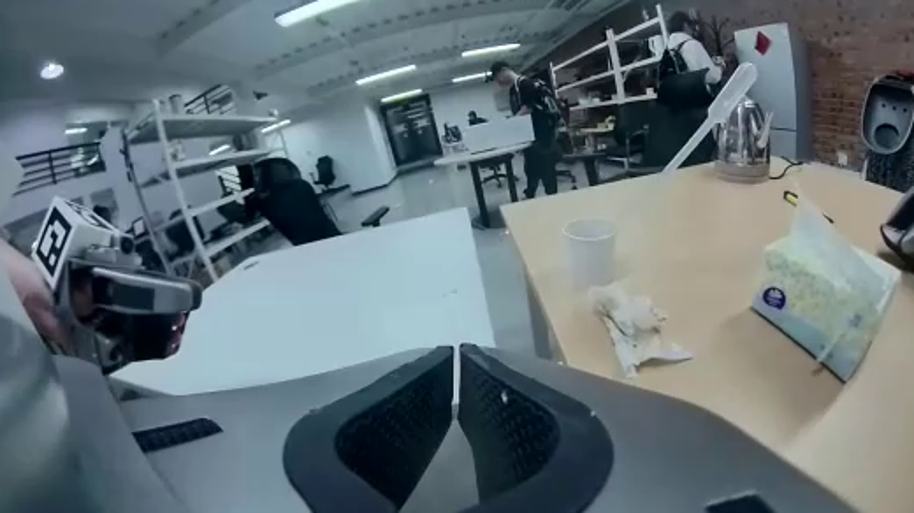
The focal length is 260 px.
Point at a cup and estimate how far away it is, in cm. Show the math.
Pixel: (587, 252)
Endpoints: (568, 257), (614, 250)
Size in the image = √((614 - 568)² + (257 - 250)²) = 47 px
Physical size ≈ 5.6 cm
Depth = focal length · physical size / size in the image = 260 · 5.6 / 47 = 31.0 cm
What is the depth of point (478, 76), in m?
5.166
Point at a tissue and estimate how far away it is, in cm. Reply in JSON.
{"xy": [635, 318], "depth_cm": 21.3}
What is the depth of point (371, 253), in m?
0.597
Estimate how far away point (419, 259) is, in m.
0.512
